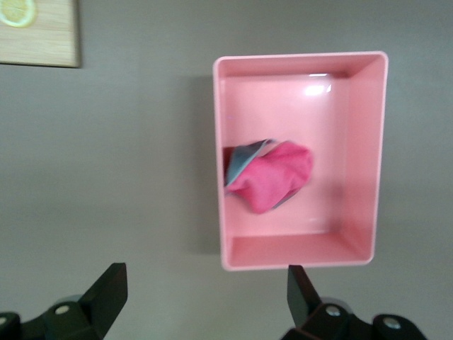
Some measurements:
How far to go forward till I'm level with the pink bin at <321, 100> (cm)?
33.6cm
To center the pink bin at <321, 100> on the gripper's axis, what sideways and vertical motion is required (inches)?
right by 7.0in; up by 5.7in
